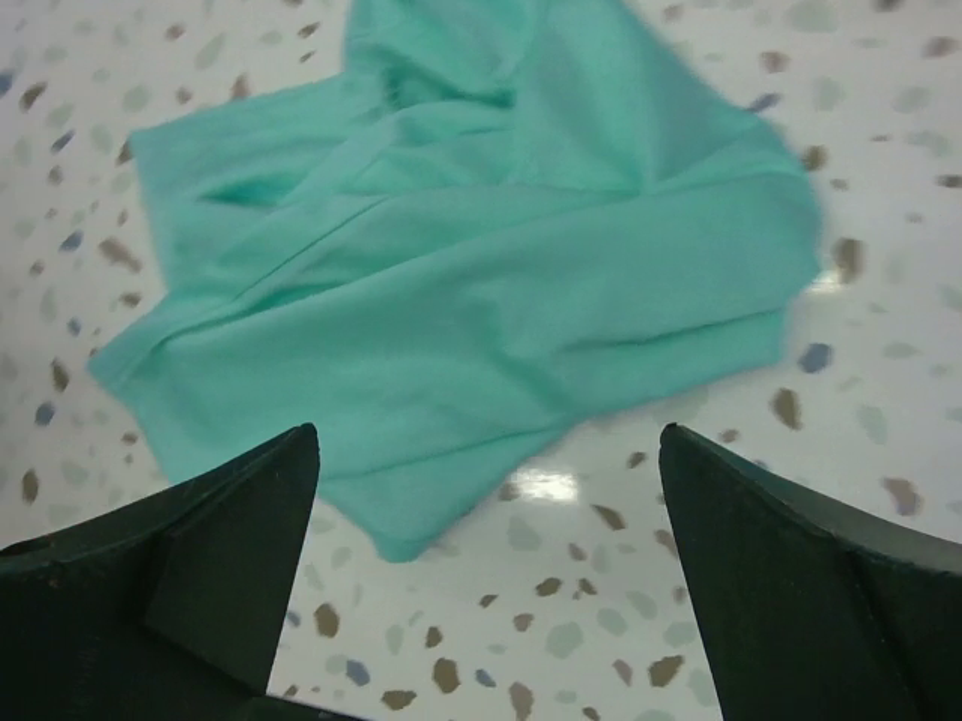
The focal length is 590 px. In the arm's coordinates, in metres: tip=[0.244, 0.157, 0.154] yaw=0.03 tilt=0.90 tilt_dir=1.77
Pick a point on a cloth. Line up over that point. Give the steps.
Cloth: pixel (496, 236)
Where the gripper would land: (546, 409)
Gap right in the picture ≈ -0.021 m
Gap up in the picture ≈ 0.078 m
Picture right, in the arm's axes = (cos(yaw), sin(yaw)) = (cos(0.03), sin(0.03)) = (1.000, 0.030)
Picture up, in the arm's axes = (-sin(yaw), cos(yaw)) = (-0.030, 1.000)
Move = gap right × picture right + gap up × picture up = -0.021 × (1.000, 0.030) + 0.078 × (-0.030, 1.000) = (-0.023, 0.077) m
Target = tip + move = (0.244, 0.157) + (-0.023, 0.077) = (0.221, 0.234) m
Length of the move = √((-0.023)² + 0.077²) = 0.080 m
Lined up already (within 0.02 m)? 0.080 ≥ 0.02, so no
